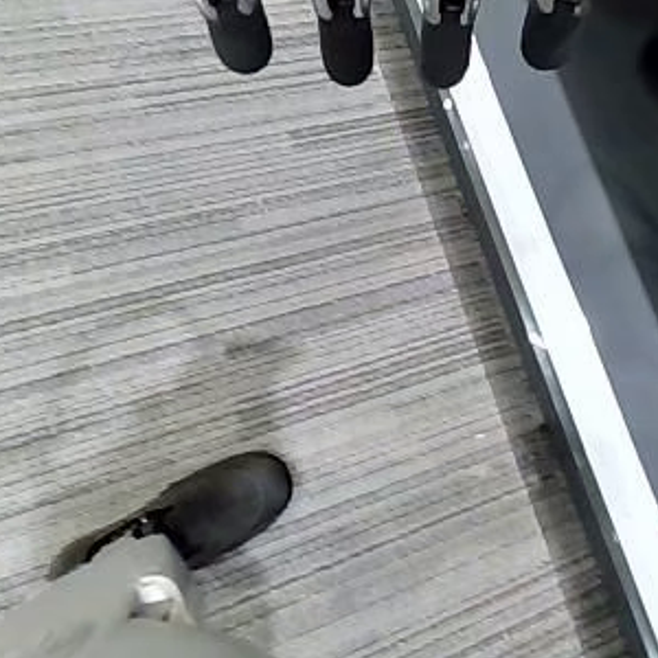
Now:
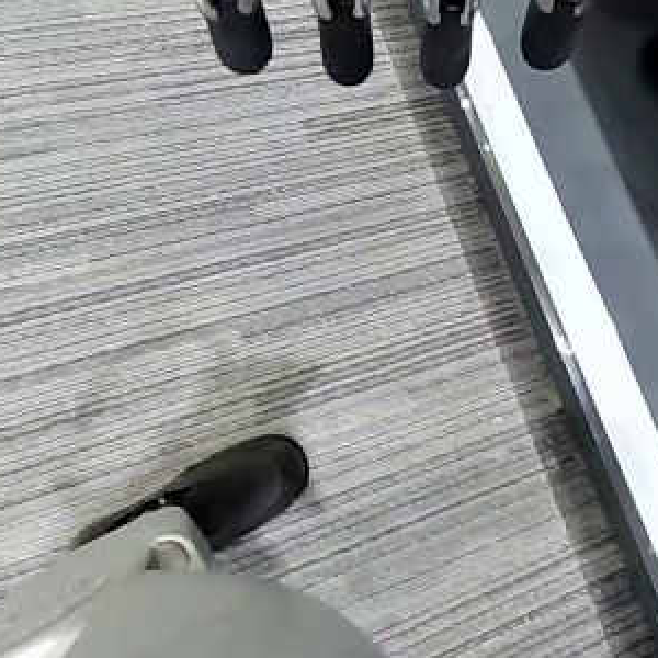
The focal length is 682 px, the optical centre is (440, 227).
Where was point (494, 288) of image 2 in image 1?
[480, 303]
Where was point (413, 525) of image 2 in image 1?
[395, 541]
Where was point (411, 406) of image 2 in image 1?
[395, 423]
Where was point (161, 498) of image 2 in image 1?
[143, 518]
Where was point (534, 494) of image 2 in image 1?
[515, 511]
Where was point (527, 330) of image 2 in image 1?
[512, 346]
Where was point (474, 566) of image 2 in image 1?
[455, 581]
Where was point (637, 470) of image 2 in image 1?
[617, 494]
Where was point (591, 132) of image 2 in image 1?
[579, 155]
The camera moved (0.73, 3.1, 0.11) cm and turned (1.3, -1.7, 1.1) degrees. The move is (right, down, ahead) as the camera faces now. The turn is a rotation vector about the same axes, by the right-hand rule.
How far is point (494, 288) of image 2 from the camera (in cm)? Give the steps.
In image 1: (480, 303)
Lens distortion: small
Corrected for the turn = (480, 303) rotated by (-1.3, 1.7, -1.1) degrees = (502, 318)
Shift in y = 318 - 288 = 30 px
Pixels from centre = 318 - 227 = 91 px
Depth = (focal length * move down - pixels from centre * move ahead) / shift = (682 * 3.1 - 91 * 0.11) / 30 = (2114.2 - 10.01) / 30 = 2104.19 / 30 = 70.1 cm
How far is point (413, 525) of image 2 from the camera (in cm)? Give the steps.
In image 1: (395, 541)
Lens distortion: small
Corrected for the turn = (395, 541) rotated by (-1.3, 1.7, -1.1) degrees = (421, 560)
Shift in y = 560 - 525 = 35 px
Pixels from centre = 560 - 227 = 333 px
Depth = (focal length * move down - pixels from centre * move ahead) / shift = (682 * 3.1 - 333 * 0.11) / 35 = (2114.2 - 36.63) / 35 = 2077.57 / 35 = 59.4 cm
